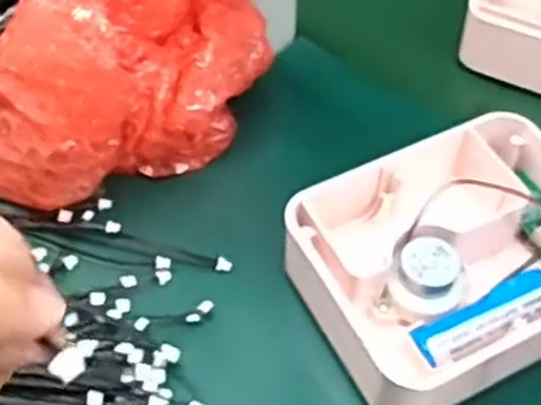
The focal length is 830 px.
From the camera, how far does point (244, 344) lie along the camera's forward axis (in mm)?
363

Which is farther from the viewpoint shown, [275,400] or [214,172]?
[214,172]

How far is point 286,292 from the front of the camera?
1.241 ft

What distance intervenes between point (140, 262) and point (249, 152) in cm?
8.5

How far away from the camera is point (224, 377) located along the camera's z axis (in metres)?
0.35

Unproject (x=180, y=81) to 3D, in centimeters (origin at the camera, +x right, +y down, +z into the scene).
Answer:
(-4.4, -5.8, 39.4)

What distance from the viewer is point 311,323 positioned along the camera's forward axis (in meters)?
0.37

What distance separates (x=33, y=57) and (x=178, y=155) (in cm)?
9.8

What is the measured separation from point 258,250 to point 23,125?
0.12 metres

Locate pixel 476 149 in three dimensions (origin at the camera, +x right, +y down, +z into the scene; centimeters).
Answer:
(9.5, -2.5, 38.4)

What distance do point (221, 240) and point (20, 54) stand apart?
0.13 meters

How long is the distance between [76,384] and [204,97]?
144mm

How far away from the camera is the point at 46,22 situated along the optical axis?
341 mm

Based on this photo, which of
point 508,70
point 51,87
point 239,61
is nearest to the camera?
point 51,87

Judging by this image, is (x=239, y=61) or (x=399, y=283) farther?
(x=239, y=61)

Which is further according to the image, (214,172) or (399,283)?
(214,172)

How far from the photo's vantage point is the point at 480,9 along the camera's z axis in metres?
0.46

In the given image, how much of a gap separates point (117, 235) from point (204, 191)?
0.163 feet

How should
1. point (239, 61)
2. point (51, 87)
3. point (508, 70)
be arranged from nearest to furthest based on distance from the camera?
point (51, 87), point (239, 61), point (508, 70)

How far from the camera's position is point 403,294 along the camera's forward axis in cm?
35.0

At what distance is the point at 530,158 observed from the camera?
0.39m

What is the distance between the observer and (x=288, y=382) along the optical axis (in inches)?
13.89

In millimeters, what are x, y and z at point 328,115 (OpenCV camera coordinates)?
(31, -46, 440)
